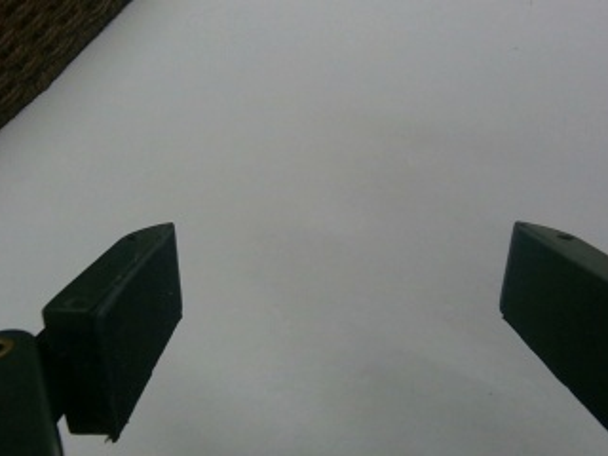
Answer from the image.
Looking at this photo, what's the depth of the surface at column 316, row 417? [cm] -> The surface at column 316, row 417 appears at a camera distance of 16.8 centimeters.
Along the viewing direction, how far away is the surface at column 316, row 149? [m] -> From the viewpoint of this photo, the surface at column 316, row 149 is 0.233 meters away.
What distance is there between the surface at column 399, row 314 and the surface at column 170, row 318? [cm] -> The actual distance between the surface at column 399, row 314 and the surface at column 170, row 318 is close to 11.4 centimeters.
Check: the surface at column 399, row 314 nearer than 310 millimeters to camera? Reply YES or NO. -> YES
